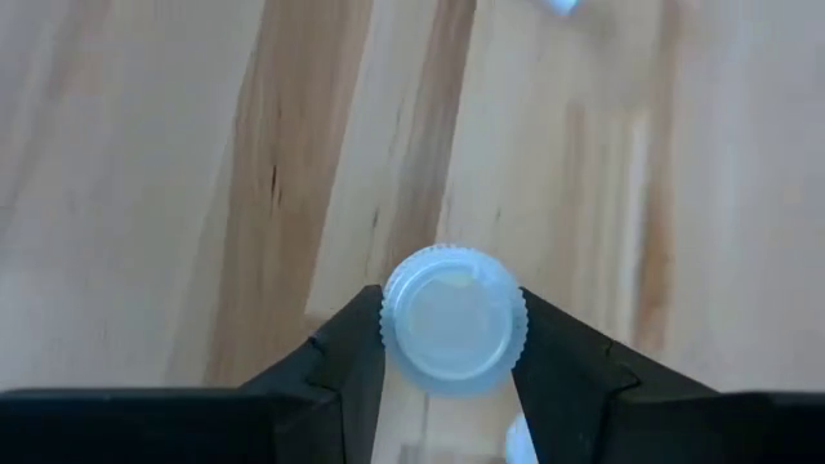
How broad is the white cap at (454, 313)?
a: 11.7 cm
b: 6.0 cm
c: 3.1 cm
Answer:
c
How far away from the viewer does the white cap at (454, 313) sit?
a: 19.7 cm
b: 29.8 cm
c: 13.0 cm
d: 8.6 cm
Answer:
d
